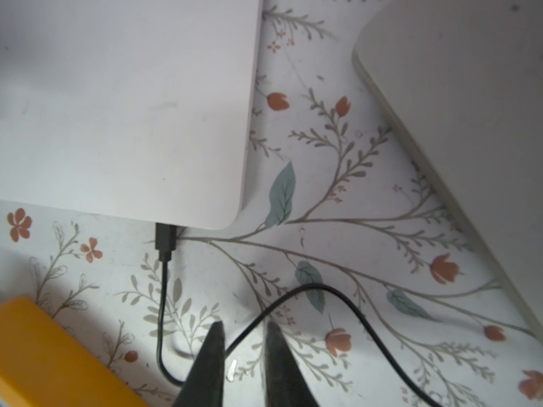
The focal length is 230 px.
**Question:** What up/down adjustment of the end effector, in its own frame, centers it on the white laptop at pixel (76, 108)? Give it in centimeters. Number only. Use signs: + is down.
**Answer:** -7.7

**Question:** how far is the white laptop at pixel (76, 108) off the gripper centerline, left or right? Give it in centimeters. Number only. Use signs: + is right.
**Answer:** -7.6

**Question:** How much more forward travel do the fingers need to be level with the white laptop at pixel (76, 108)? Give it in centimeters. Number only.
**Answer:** 4.8

